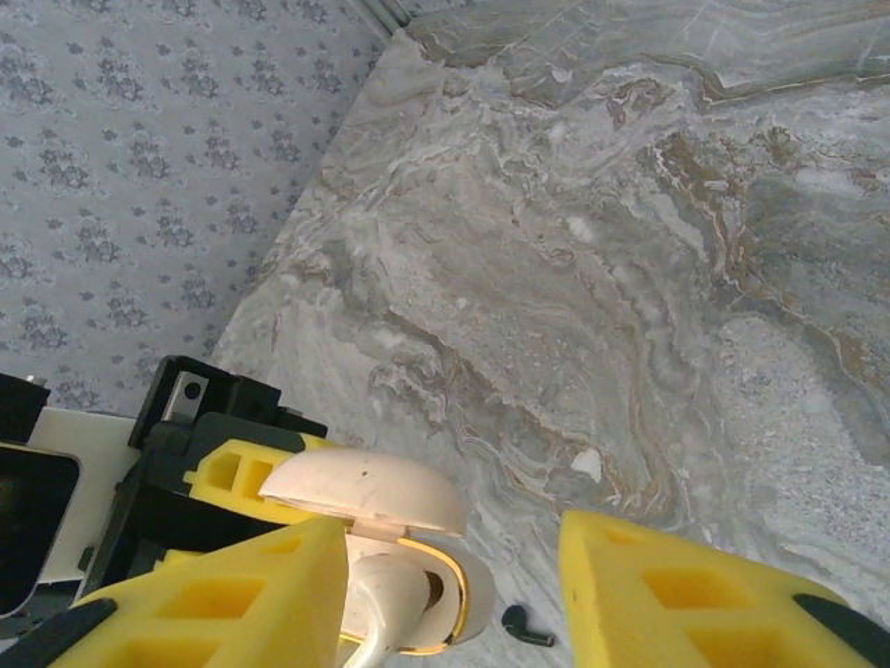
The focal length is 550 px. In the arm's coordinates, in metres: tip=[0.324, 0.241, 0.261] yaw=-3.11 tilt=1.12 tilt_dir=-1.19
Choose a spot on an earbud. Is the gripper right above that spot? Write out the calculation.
Earbud: pixel (390, 592)
Going straight down, the gripper lands at: (745, 623)
Offset right in the image ≈ -0.023 m
Offset up in the image ≈ -0.005 m, after correcting for the viewing angle (in raw pixels, the point is above the landing spot)
Image right, in the arm's axes = (cos(yaw), sin(yaw)) = (cos(-3.11), sin(-3.11)) = (-1.000, -0.032)
Image up, in the arm's axes = (-sin(yaw), cos(yaw)) = (0.032, -1.000)
Move = offset right × image right + offset up × image up = -0.023 × (-1.000, -0.032) + (-0.005) × (0.032, -1.000) = (0.023, 0.006) m
Goal = tip + move = (0.324, 0.241) + (0.023, 0.006) = (0.347, 0.247) m
Distance to move = √(0.023² + 0.006²) = 0.024 m
Lined up (within 0.02 m)? 0.024 ≥ 0.02, so no
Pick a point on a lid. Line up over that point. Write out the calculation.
Lid: pixel (365, 490)
Going straight down, the gripper lands at: (745, 623)
Offset right in the image ≈ -0.024 m
Offset up in the image ≈ 0.014 m
Image right, in the arm's axes = (cos(yaw), sin(yaw)) = (cos(-3.11), sin(-3.11)) = (-1.000, -0.032)
Image up, in the arm's axes = (-sin(yaw), cos(yaw)) = (0.032, -1.000)
Move = offset right × image right + offset up × image up = -0.024 × (-1.000, -0.032) + 0.014 × (0.032, -1.000) = (0.024, -0.013) m
Goal = tip + move = (0.324, 0.241) + (0.024, -0.013) = (0.348, 0.228) m
Distance to move = √(0.024² + (-0.013)²) = 0.027 m
Already lined up (within 0.02 m)? 0.027 ≥ 0.02, so no
